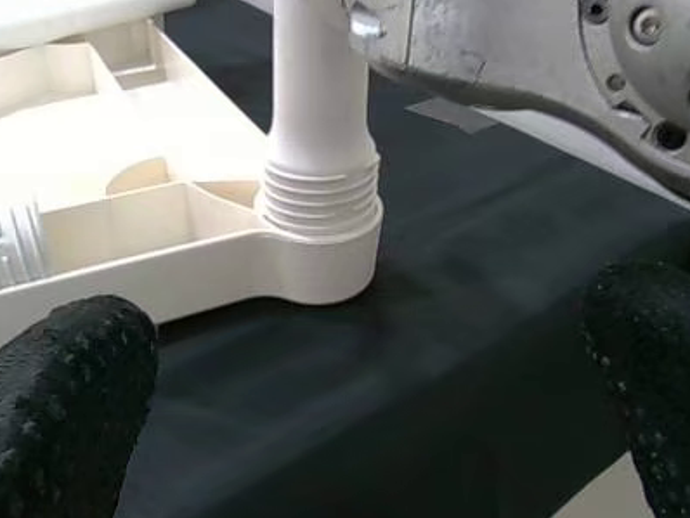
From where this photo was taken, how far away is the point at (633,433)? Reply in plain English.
8.9 cm, roughly.
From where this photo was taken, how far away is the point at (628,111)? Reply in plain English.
11.1 cm, roughly.
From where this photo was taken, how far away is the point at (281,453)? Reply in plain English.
23.4 cm, roughly.
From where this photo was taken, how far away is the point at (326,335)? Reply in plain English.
27.5 cm, roughly.
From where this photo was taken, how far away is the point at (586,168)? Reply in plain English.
40.6 cm, roughly.
